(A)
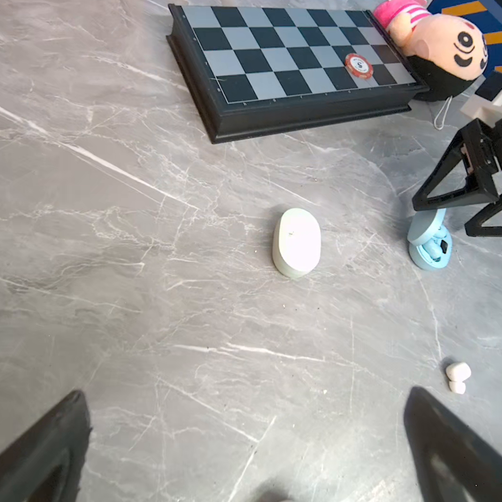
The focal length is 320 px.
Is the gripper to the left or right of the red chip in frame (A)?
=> left
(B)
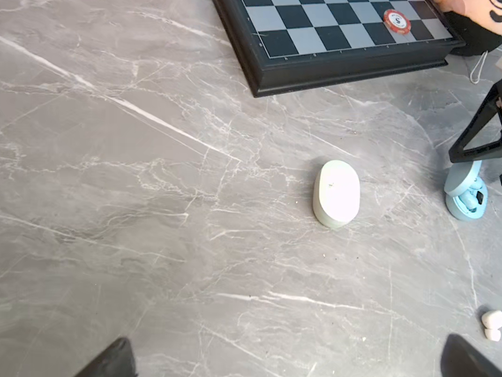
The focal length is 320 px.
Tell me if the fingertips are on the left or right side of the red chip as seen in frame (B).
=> left
